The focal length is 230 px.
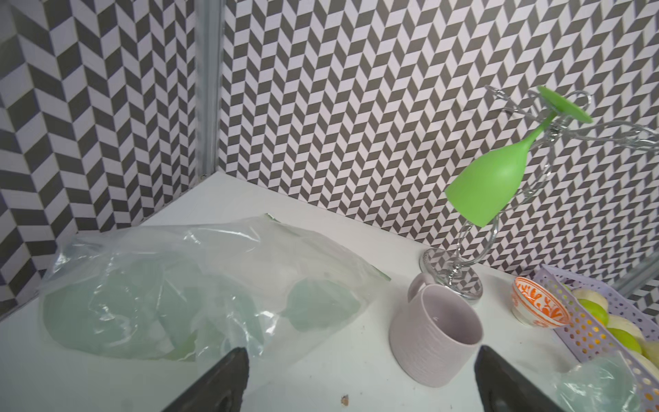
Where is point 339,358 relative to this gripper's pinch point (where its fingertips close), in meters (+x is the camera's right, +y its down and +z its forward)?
(-0.011, 0.112, 0.193)

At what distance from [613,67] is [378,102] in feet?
1.388

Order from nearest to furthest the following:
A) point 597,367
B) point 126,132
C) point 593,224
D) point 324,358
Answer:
1. point 324,358
2. point 126,132
3. point 597,367
4. point 593,224

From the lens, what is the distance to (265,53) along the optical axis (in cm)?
42.5

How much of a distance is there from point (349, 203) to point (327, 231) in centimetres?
10.6

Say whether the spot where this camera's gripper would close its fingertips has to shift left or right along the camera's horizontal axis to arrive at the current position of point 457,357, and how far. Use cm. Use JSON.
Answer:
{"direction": "right", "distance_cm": 12.8}

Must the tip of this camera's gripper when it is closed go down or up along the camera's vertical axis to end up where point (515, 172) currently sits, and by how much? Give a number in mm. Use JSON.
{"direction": "up", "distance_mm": 110}

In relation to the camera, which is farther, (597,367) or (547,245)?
(547,245)

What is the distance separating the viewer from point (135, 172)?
0.362m

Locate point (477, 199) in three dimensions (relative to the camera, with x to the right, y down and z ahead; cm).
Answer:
(17.9, -2.7, 31.9)

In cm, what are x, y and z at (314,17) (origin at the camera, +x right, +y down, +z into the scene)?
(-5.8, -33.0, 40.0)

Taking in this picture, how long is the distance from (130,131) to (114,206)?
0.107 metres

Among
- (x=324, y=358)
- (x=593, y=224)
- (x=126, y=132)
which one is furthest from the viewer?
(x=593, y=224)

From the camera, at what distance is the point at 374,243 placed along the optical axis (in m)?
0.510

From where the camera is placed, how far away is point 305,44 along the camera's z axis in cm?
41.7

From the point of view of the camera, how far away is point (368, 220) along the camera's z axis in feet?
1.915

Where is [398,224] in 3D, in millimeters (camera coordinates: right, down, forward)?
(130, 11, 590)

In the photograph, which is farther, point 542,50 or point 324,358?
point 542,50

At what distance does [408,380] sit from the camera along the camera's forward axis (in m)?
0.297

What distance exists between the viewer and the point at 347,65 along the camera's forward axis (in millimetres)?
429

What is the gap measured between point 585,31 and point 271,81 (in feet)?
1.821

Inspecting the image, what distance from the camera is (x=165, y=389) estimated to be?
21.3 cm

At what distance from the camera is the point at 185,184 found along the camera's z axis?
49.7 centimetres

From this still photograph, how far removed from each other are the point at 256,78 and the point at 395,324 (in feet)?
1.562

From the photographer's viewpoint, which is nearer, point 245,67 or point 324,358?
point 324,358

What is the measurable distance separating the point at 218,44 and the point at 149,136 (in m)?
0.195

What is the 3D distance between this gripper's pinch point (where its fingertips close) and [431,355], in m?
0.227
